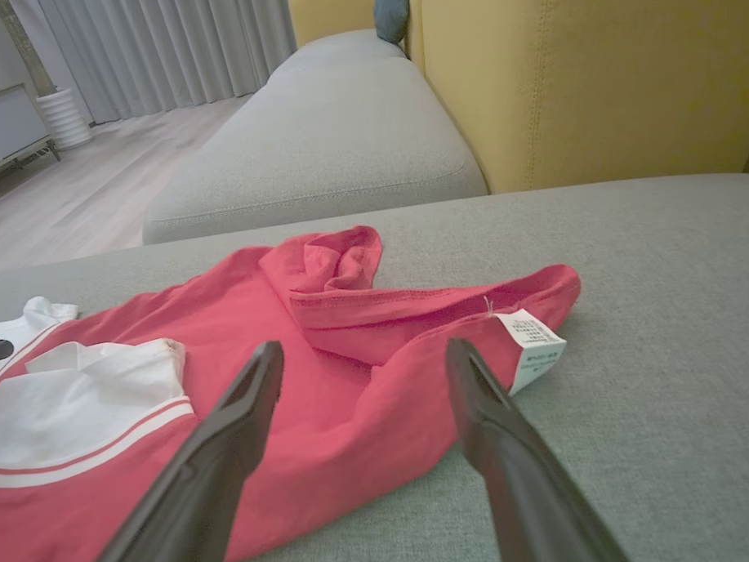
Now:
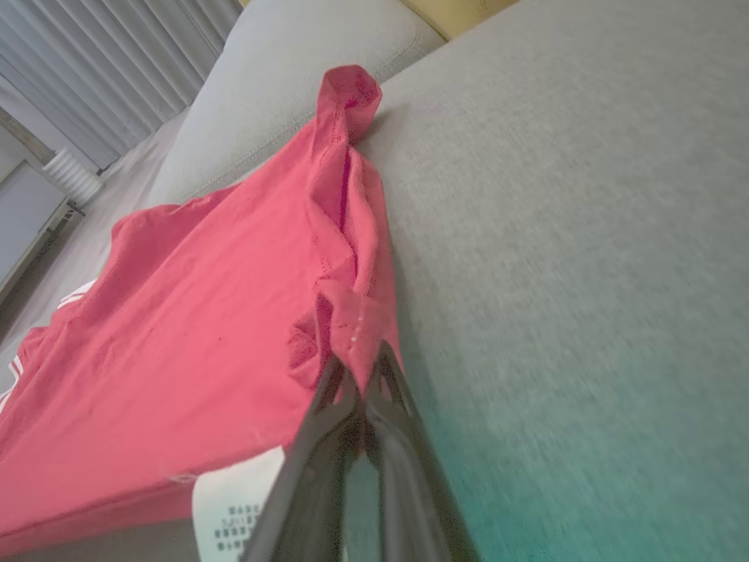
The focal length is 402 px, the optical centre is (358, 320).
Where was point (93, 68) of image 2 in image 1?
[131, 30]
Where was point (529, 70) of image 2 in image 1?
[579, 272]
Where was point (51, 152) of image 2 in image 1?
[52, 86]
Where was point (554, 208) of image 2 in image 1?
[591, 416]
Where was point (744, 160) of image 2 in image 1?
[740, 438]
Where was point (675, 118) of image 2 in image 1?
[693, 377]
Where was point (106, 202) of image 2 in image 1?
[89, 156]
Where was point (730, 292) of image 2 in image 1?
[717, 548]
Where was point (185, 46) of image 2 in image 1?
[229, 51]
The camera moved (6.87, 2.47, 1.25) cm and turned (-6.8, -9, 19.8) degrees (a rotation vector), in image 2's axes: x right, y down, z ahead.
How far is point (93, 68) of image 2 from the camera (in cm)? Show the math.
In image 1: (131, 30)
Lens distortion: too large to triangulate
Estimated depth ≈ 316.9 cm
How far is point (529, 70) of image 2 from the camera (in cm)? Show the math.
In image 1: (579, 272)
Lens distortion: small
Corrected for the turn = (579, 272) rotated by (6.8, 9, -19.8) degrees = (635, 121)
Shift in x = 635 - 529 = 106 px
Pixels from centre = 635 - 358 = 277 px
Depth = (focal length · move right - pixels from centre · move ahead) / shift = (402 · 6.87 - 277 · 1.25) / 106 = (2761.74 - 346.25) / 106 = 2415.49 / 106 = 22.8 cm
